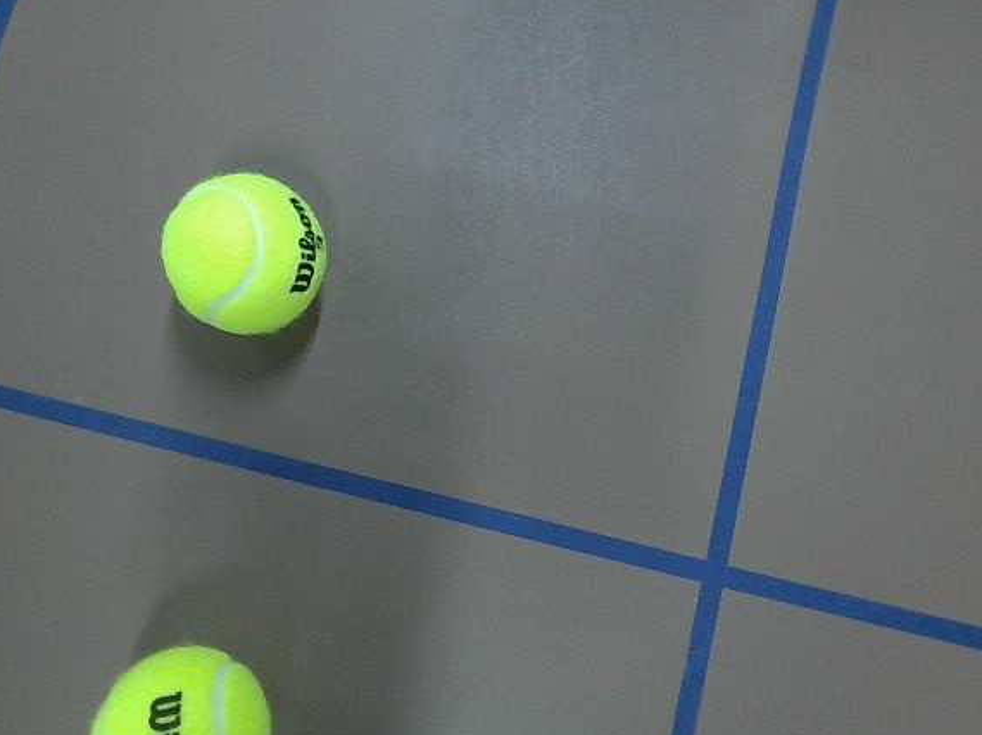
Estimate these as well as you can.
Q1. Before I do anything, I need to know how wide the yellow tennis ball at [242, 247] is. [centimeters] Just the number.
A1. 6.6

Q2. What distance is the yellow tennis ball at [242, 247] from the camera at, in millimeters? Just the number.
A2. 317

